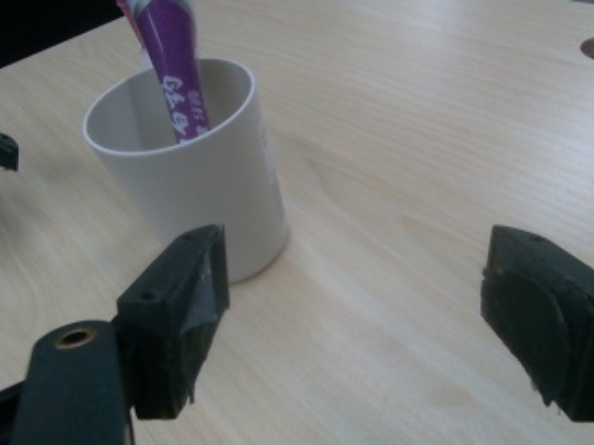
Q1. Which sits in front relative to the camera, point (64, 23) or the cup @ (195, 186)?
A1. The cup @ (195, 186) is closest.

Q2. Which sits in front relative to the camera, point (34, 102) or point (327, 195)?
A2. Point (327, 195) is closest.

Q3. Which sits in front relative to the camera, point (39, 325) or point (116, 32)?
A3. Point (39, 325) is closest.

